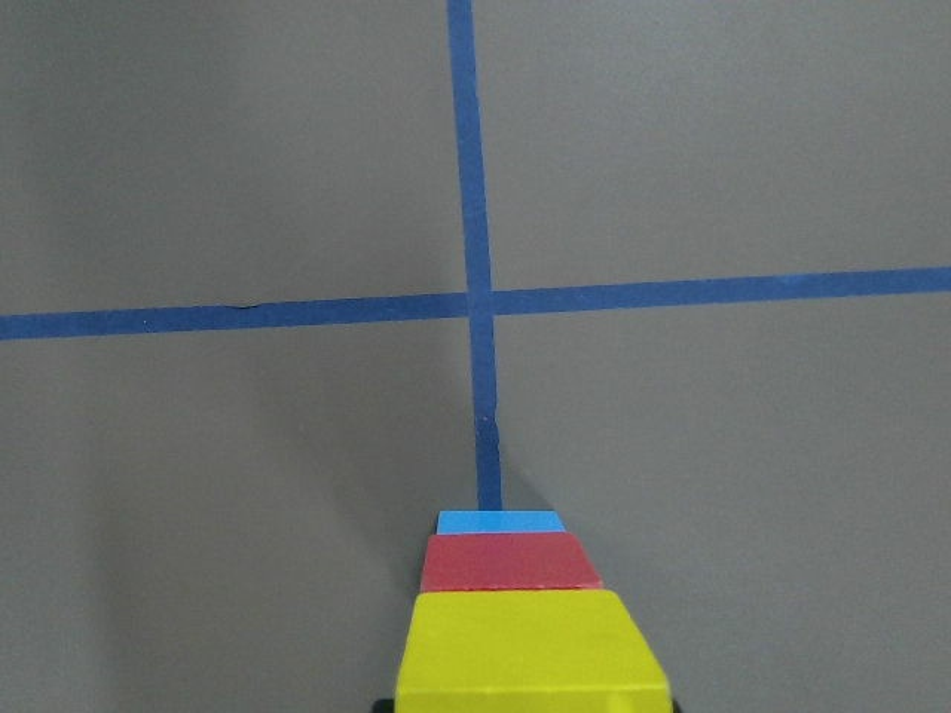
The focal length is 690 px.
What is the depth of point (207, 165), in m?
0.279
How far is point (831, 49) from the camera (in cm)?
27.5
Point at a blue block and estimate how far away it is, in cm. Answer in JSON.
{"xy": [453, 520], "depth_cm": 27.2}
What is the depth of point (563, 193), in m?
0.279
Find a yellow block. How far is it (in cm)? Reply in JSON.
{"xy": [550, 649], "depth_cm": 15.0}
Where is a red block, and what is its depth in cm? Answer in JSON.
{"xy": [513, 560], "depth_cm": 21.5}
